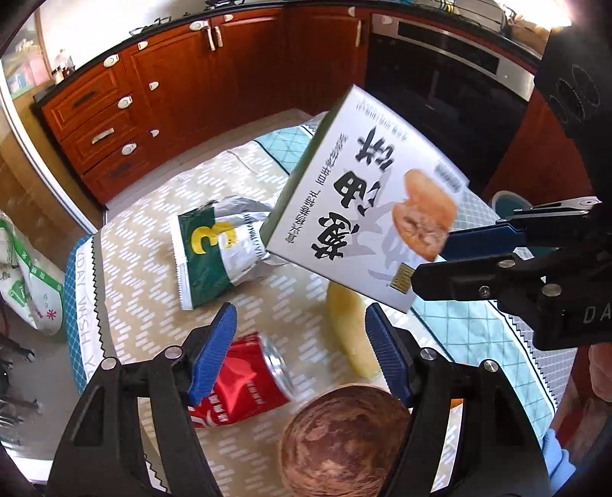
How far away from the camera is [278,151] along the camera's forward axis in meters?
0.317

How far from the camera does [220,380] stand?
12.7cm

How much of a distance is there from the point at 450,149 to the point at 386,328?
822 millimetres

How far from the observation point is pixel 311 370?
173 millimetres

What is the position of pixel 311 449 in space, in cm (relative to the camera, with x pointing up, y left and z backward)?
(-15.2, -0.9, -13.0)

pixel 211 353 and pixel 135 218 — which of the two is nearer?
pixel 211 353

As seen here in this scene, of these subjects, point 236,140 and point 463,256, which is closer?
point 463,256

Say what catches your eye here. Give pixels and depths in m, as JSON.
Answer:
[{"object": "crushed red Coca-Cola can", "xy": [245, 382], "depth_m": 0.125}, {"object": "round brown wooden bowl", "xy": [344, 444], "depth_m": 0.135}, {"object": "tablecloth", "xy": [145, 237], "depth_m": 0.251}]

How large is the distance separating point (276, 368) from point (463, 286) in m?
0.111

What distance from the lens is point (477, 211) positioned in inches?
9.93

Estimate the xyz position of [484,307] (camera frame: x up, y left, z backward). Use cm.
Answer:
(-6.3, -19.9, -18.7)

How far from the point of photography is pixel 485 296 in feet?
0.235

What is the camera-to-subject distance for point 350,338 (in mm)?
176

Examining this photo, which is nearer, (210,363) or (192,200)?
(210,363)

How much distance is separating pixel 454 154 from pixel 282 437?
2.875 ft

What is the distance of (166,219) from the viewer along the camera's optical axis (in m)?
0.263

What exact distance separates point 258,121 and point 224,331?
1.338 m

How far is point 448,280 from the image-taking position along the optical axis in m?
0.088
